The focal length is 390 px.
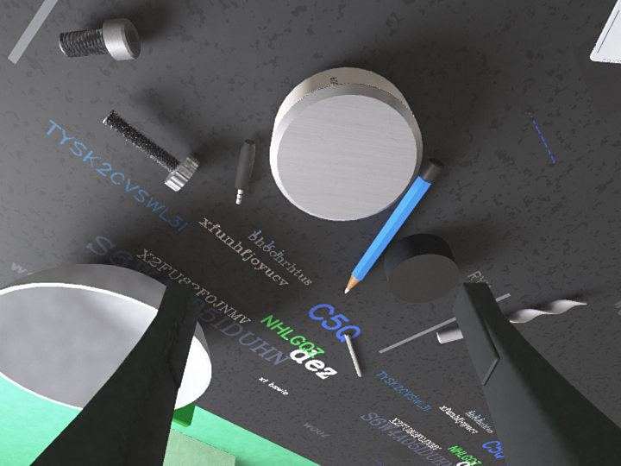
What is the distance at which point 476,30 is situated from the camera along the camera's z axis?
0.20 m

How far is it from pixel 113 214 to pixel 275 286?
136 mm

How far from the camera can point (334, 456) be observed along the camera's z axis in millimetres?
549

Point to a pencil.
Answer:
(397,219)

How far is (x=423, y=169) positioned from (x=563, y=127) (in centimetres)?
8.6

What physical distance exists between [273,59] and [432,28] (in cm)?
8.5

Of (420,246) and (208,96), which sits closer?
(208,96)

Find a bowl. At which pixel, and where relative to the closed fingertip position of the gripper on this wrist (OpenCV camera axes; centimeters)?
[84, 331], offset (-21.1, 6.7, 21.8)

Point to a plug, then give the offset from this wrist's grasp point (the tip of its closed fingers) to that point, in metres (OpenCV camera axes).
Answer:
[245, 168], offset (-0.047, -0.063, 0.112)

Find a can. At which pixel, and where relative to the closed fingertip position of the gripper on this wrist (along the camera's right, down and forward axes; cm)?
(345,145), offset (1.3, -6.9, 7.4)

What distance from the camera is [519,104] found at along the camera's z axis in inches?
9.03

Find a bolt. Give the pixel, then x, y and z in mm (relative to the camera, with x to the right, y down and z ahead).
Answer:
[162, 157], at (-90, -46, 236)

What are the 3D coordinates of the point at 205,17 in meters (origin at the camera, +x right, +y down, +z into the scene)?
(-0.054, -0.111, 0.201)

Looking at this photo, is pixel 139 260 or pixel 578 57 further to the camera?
pixel 139 260

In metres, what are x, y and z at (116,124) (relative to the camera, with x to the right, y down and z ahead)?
(-0.111, -0.062, 0.221)

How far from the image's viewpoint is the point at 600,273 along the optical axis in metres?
0.32

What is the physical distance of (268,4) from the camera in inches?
7.76

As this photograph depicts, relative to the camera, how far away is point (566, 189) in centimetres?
26.6

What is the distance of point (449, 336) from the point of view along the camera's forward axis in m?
0.36

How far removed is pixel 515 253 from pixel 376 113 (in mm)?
183

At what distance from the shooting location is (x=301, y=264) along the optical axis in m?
0.31
